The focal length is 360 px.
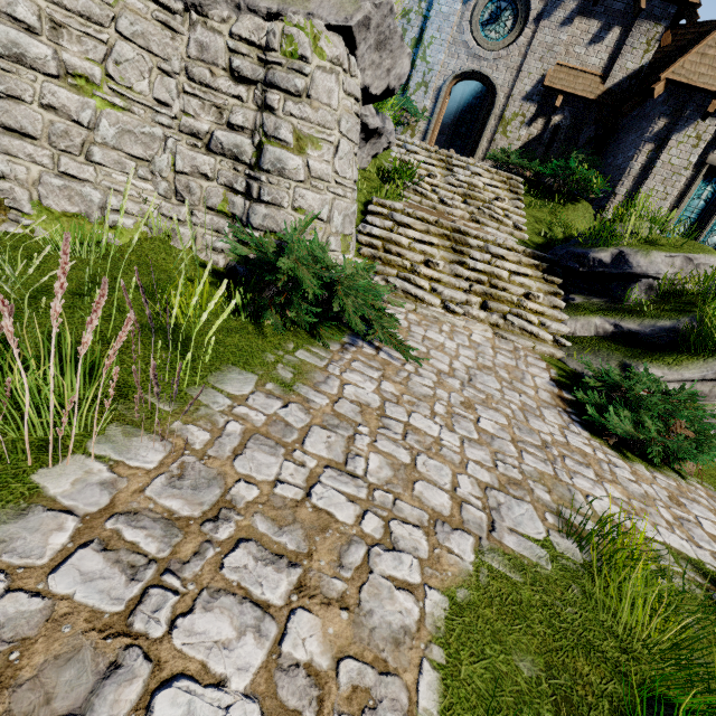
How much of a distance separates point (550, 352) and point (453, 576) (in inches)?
235

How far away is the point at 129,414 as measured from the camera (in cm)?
246

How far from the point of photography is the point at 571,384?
6.32 m

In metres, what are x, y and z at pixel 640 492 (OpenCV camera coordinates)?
(3.36, 1.60, 4.26)

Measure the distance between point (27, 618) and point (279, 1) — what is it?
6544 millimetres

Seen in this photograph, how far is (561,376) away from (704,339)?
8.96ft

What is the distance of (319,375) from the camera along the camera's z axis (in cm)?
385

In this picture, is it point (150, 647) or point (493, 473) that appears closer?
point (150, 647)

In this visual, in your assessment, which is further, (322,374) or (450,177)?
(450,177)

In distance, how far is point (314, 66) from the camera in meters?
4.69

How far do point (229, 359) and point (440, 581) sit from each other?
2559 mm

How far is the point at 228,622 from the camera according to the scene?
5.32 ft

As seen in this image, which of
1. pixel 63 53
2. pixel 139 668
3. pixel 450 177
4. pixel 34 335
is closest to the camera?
pixel 139 668

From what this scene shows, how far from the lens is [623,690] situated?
6.32 feet

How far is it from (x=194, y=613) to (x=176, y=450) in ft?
3.36

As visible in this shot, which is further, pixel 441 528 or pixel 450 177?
pixel 450 177

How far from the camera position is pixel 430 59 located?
13.5 m

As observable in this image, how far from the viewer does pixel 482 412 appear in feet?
15.0

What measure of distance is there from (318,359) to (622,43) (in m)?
16.7

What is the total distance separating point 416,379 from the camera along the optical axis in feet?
15.3

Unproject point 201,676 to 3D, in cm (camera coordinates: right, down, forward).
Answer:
(-62, 127, 143)

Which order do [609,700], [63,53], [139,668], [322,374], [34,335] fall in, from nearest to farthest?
1. [139,668]
2. [609,700]
3. [34,335]
4. [322,374]
5. [63,53]

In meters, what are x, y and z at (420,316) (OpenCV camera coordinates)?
(1.18, -0.80, 6.79)
